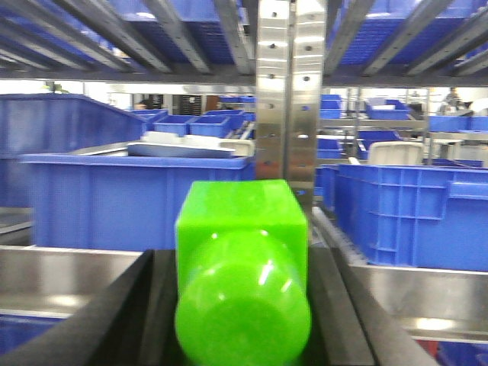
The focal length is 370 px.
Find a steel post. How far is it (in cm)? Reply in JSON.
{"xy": [284, 99], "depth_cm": 63.4}
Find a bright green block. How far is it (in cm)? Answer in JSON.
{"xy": [243, 258], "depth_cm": 8.1}
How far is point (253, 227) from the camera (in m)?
0.091
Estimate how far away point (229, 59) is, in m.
1.246
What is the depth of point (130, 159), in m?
0.547
